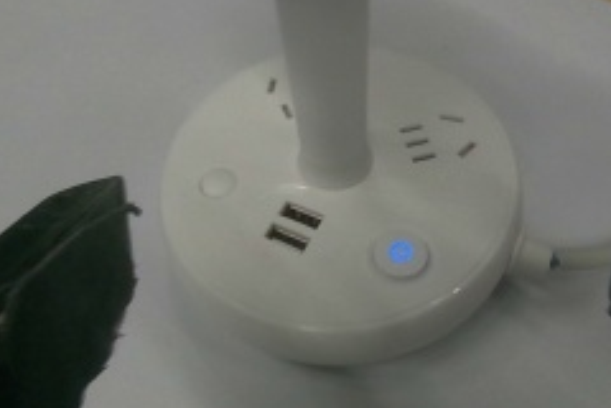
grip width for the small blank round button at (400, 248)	1.6 centimetres
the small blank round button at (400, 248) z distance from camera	15.6 centimetres
